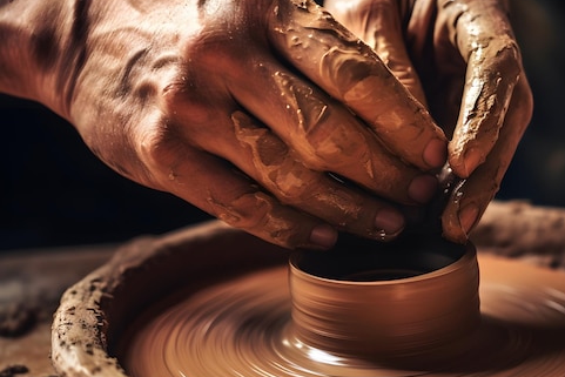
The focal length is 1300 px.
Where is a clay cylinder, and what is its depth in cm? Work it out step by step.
Pixel: (385, 300)
Edge pixels: (291, 302), (477, 297)
Size in the image = √((477 − 291)² + (302 − 297)²) = 186 px
True size ≈ 8.5 cm
Distance from the camera = focal length × true size ÷ size in the image = 1300 × 8.5 ÷ 186 = 59.4 cm
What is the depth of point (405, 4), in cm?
68.3
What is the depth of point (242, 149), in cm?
57.9
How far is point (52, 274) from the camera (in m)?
0.795
